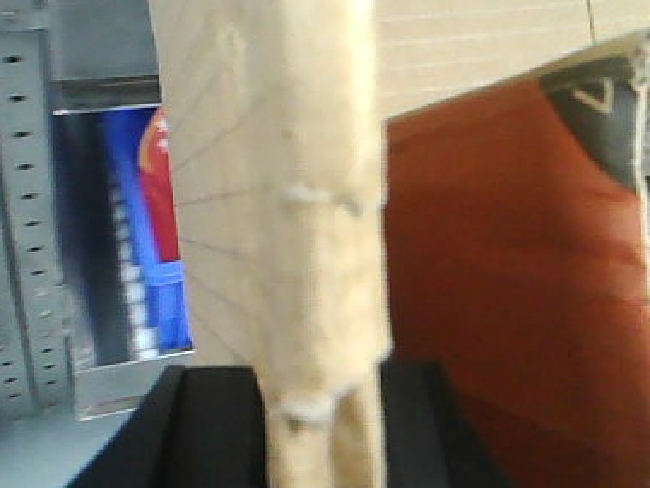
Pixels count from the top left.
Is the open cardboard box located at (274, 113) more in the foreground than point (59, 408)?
yes
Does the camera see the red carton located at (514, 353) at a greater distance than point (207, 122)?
yes
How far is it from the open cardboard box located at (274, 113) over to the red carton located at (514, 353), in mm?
90mm or so.
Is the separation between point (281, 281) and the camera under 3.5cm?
no
